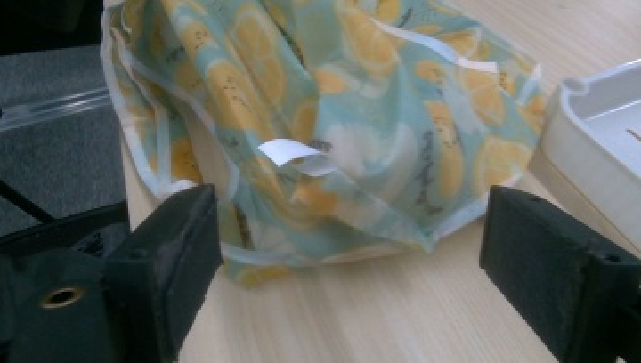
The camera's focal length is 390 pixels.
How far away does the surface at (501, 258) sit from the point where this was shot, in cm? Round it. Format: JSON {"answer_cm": 9}
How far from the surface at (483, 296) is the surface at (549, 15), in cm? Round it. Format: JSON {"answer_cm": 28}
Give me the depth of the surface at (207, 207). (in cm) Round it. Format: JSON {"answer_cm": 9}
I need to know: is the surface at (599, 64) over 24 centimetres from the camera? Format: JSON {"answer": true}
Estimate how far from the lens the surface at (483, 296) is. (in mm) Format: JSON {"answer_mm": 191}
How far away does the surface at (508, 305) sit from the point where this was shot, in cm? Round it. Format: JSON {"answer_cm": 19}
